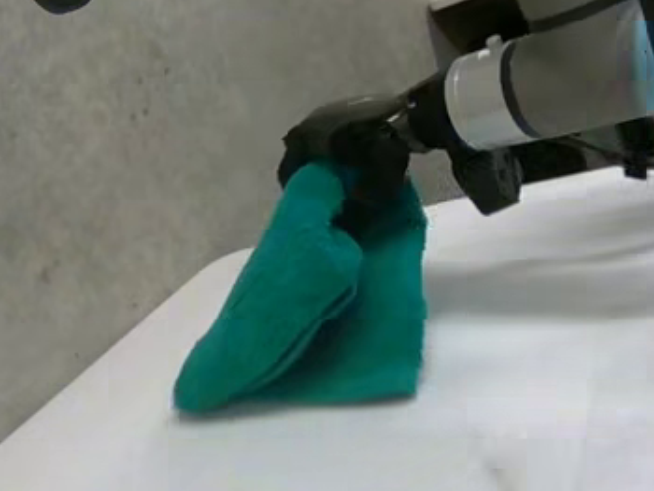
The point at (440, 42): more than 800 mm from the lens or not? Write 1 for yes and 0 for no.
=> 1
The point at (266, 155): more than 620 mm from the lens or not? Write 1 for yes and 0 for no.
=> 1
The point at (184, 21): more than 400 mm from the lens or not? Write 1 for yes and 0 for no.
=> 1
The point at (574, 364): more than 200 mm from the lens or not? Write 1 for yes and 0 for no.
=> 1
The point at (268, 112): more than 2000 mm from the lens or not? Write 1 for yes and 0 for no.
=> 0
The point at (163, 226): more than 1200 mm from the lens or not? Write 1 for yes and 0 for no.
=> 0
